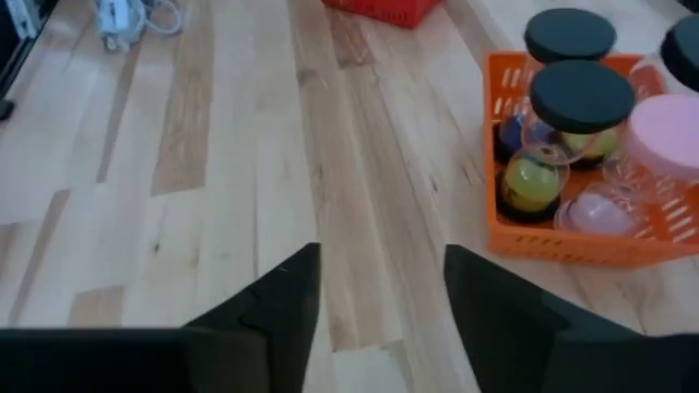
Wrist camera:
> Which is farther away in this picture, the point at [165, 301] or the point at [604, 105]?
the point at [165, 301]
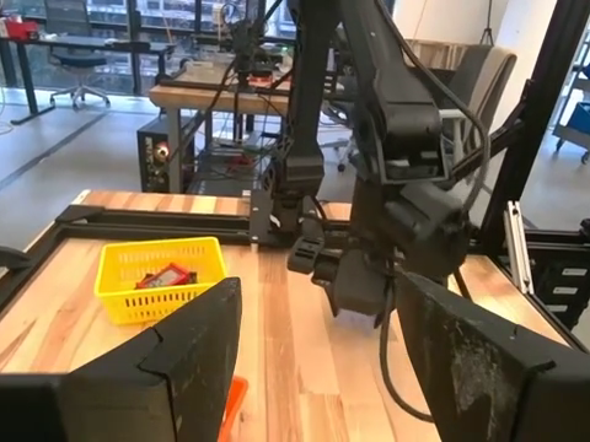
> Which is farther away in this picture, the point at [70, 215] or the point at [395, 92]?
the point at [70, 215]
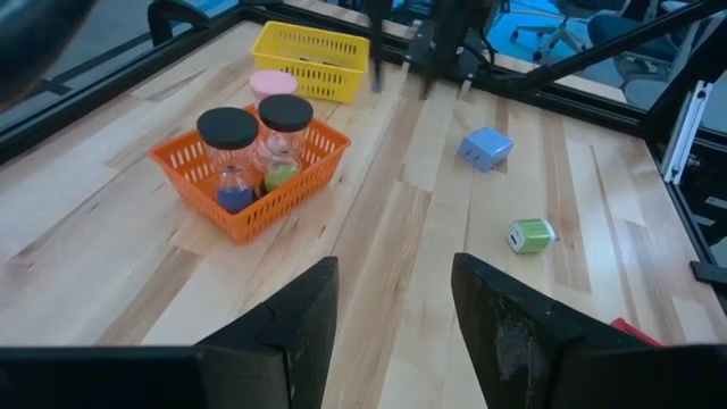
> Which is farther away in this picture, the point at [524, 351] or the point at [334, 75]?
the point at [334, 75]
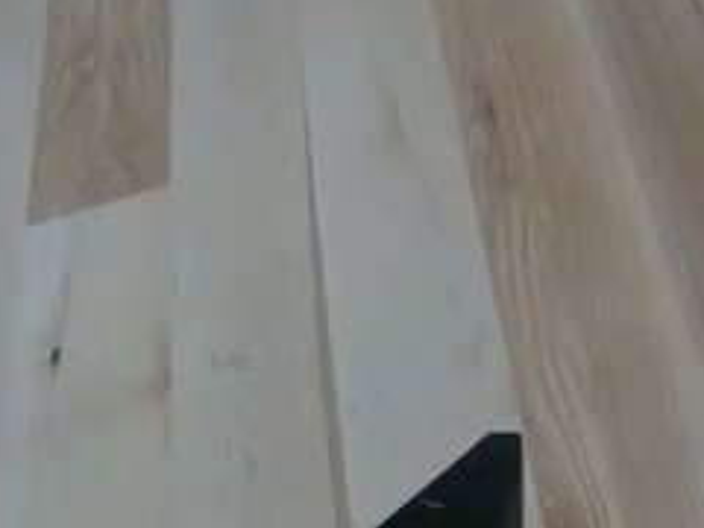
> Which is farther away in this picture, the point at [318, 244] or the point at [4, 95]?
the point at [4, 95]
